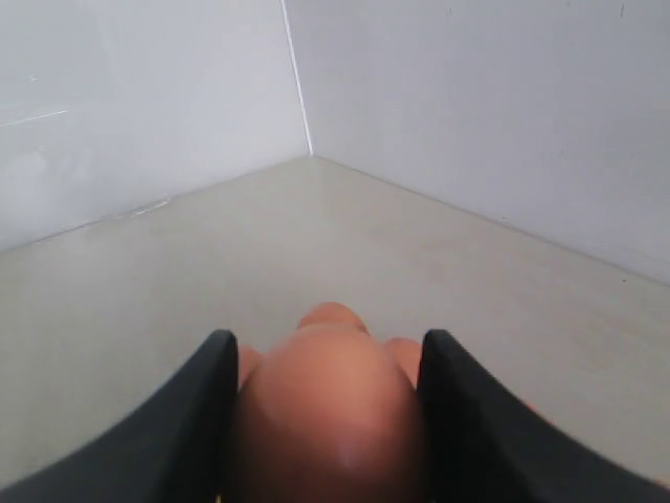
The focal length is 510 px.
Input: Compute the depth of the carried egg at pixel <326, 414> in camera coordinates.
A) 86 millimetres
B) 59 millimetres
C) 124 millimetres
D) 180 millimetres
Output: A)
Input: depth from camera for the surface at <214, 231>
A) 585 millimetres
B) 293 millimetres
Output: A)
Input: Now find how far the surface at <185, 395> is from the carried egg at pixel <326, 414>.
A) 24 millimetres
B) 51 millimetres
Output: A)
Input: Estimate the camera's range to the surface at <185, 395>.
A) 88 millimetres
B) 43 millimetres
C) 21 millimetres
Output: A)
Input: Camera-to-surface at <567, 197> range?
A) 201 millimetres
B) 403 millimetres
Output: B)
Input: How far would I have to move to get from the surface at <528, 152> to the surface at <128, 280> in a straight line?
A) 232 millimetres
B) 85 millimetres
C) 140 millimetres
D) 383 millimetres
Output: D)
